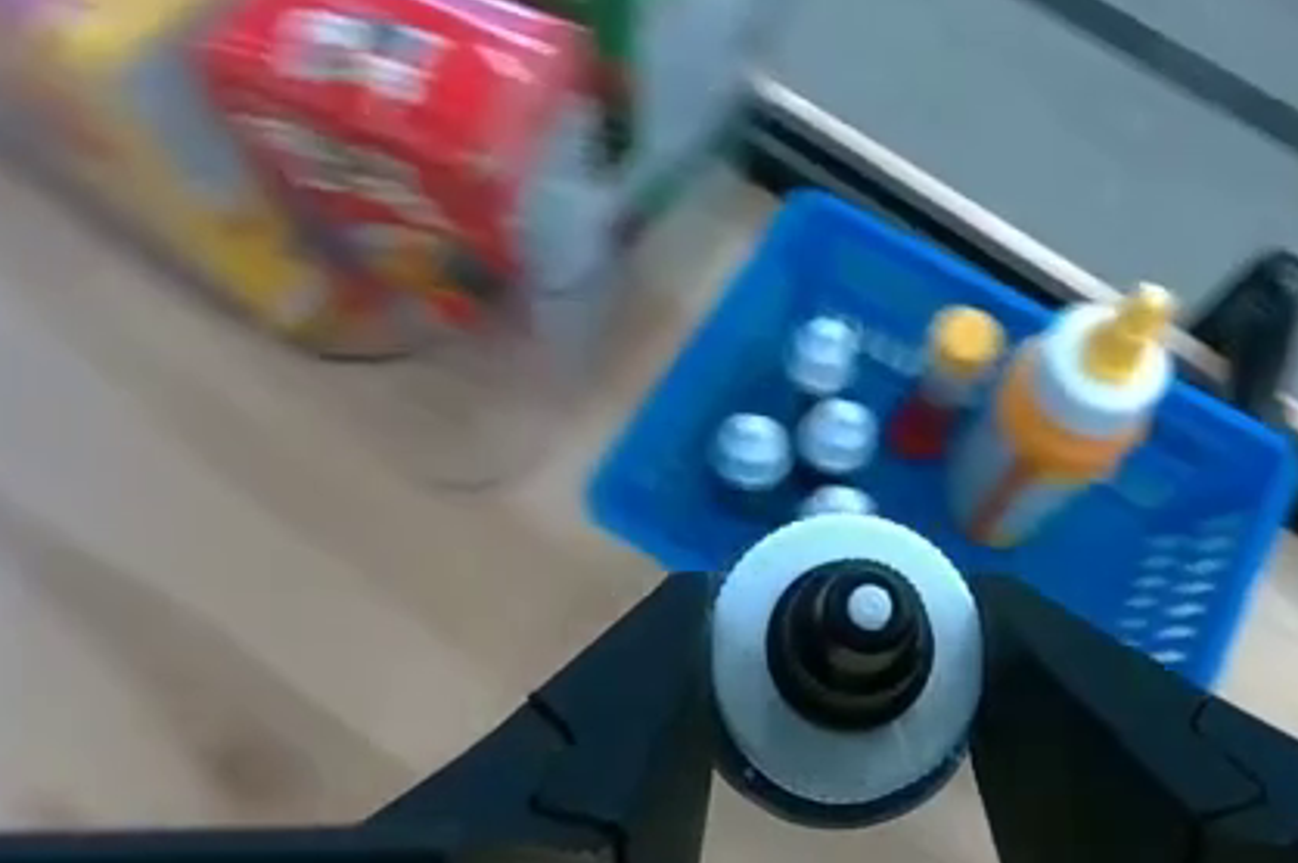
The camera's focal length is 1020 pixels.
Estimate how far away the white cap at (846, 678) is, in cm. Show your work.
True size ≈ 3.0 cm
Opposite edges: (846, 516), (846, 827)
Size in pixels = 827 - 516 = 311 px
Distance from the camera = focal length * true size / size in pixels = 1020 * 3.0 / 311 = 9.8 cm
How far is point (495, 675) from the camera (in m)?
0.286
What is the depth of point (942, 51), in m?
1.466
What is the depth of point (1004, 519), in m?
0.286
